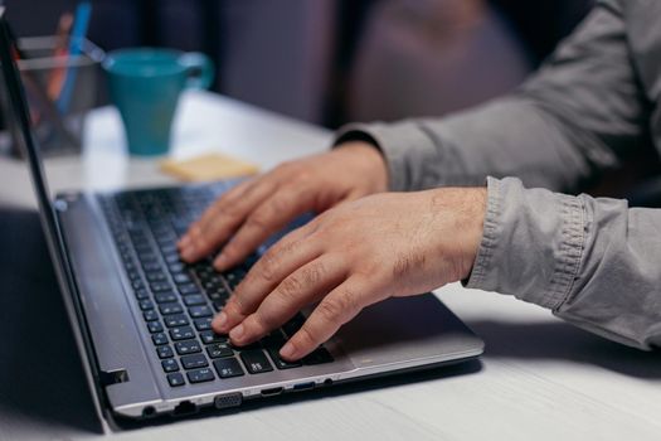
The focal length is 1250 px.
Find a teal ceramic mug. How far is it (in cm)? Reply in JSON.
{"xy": [152, 92], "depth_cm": 109.9}
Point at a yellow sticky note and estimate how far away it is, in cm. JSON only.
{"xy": [208, 168], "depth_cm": 108.8}
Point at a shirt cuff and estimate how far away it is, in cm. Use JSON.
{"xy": [529, 243], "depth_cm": 76.1}
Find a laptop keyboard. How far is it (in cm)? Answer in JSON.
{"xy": [188, 289], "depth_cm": 81.8}
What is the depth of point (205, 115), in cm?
124.9
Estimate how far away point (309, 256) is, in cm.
77.1
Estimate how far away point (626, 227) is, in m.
0.769
